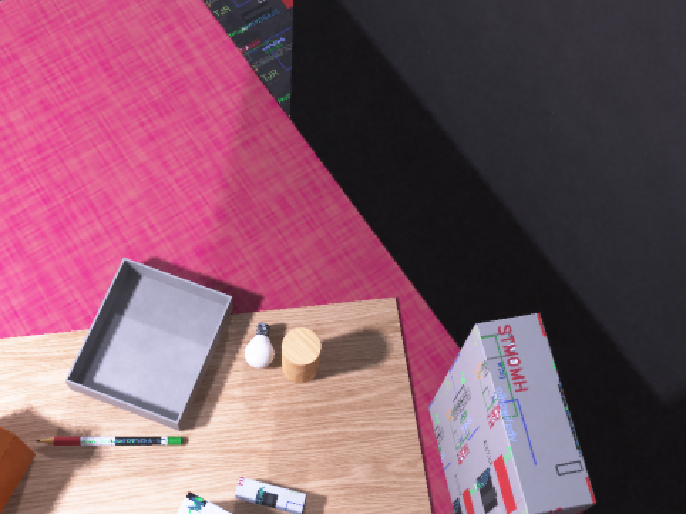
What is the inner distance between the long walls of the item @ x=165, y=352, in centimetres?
about 10.3 cm
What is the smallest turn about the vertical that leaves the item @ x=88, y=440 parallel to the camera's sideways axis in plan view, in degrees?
about 2 deg
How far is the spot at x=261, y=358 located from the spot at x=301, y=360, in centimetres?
about 4.9 cm
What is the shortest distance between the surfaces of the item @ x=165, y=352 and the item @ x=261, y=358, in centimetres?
about 2.7 cm
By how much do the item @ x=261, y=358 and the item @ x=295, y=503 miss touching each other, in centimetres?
about 9.8 cm
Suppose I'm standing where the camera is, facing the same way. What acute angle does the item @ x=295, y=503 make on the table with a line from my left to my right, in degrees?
about 13 deg
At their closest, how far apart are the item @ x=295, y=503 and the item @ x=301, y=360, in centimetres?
about 9.6 cm
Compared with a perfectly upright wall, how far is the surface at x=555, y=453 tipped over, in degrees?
about 90 deg
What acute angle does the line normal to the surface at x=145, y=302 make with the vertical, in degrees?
about 0 deg
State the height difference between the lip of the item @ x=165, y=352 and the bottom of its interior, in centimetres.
about 2.6 cm
